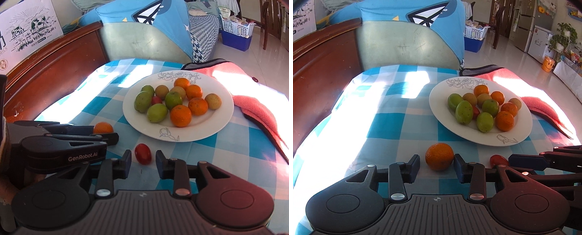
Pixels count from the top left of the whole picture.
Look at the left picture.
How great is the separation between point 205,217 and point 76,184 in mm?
62

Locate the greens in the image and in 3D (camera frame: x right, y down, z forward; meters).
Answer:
[157,113], at (0.022, -0.012, 0.199)

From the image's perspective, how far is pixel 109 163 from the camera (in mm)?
87

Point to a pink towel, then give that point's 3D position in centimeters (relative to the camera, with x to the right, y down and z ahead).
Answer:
[256,108], at (18.3, -2.1, 15.8)

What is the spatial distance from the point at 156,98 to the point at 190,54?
231 mm

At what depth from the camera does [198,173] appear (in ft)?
0.266

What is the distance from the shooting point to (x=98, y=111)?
0.275 metres

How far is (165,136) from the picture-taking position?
178 mm

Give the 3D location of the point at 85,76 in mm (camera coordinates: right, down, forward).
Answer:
(-197, -156, 417)

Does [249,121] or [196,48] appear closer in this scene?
[249,121]

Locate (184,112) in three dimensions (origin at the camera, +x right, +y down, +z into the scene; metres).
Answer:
(0.059, -0.013, 0.182)

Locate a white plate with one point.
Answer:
(222,115)

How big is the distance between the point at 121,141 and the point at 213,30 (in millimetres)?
1164

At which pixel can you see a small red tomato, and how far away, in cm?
[143, 154], 15.8 cm

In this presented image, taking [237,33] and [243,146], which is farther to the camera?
[237,33]

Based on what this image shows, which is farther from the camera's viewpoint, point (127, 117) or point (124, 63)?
point (124, 63)

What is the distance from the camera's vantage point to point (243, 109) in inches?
7.36

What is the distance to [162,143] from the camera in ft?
0.620

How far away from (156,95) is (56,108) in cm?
29.8

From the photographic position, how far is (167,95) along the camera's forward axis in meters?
0.212

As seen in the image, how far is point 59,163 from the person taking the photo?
86mm
